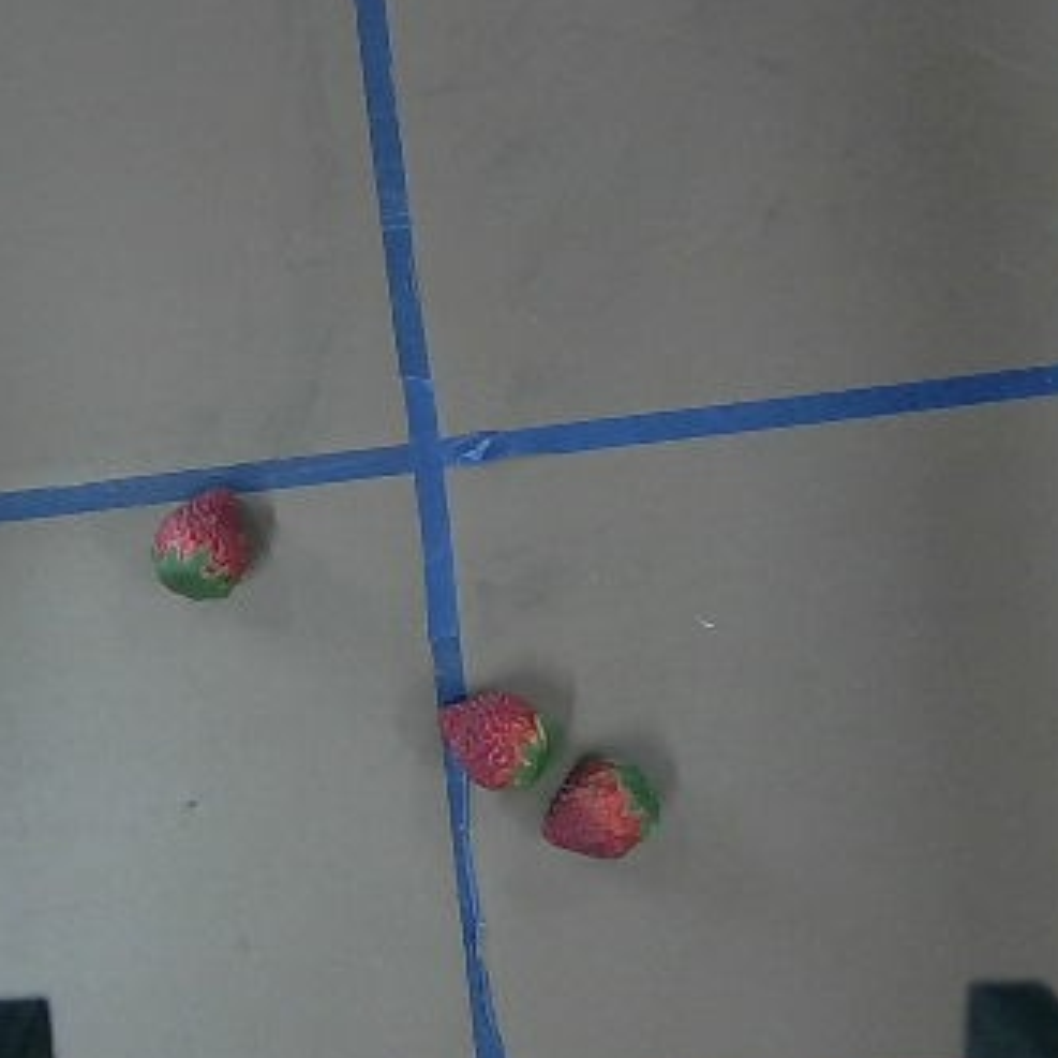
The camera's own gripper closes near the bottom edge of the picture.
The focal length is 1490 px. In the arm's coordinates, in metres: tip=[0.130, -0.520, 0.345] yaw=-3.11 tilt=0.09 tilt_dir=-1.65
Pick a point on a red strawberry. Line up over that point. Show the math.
Red strawberry: at (609, 805)
Going straight down, the gripper lands at: (425, 641)
Error right in the picture ~ 0.057 m
Error up in the picture ~ -0.051 m
Picture right, in the arm's axes = (cos(yaw), sin(yaw)) = (cos(-3.11), sin(-3.11)) = (-1.000, -0.032)
Picture up, in the arm's axes = (-sin(yaw), cos(yaw)) = (0.032, -1.000)
Move = error right * picture right + error up * picture up = 0.057 * (-1.000, -0.032) + (-0.051) * (0.032, -1.000) = (-0.059, 0.049) m
Target = tip + move = (0.130, -0.520) + (-0.059, 0.049) = (0.071, -0.471) m
Distance to move = sqrt((-0.059)**2 + 0.049**2) = 0.077 m
Already lined up (within 0.02 m)? 0.077 >= 0.02, so no
